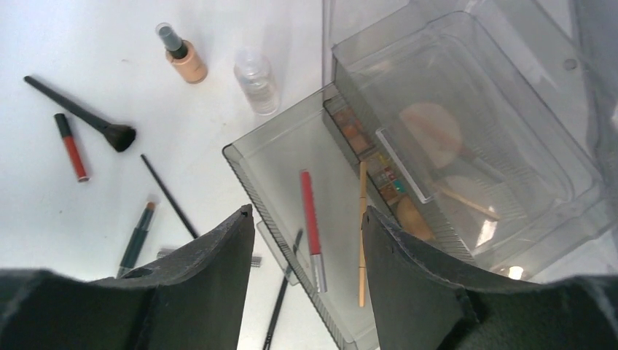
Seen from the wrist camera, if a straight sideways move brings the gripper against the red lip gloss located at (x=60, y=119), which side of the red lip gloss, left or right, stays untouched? left
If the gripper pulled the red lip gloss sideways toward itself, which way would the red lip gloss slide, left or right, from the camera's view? right
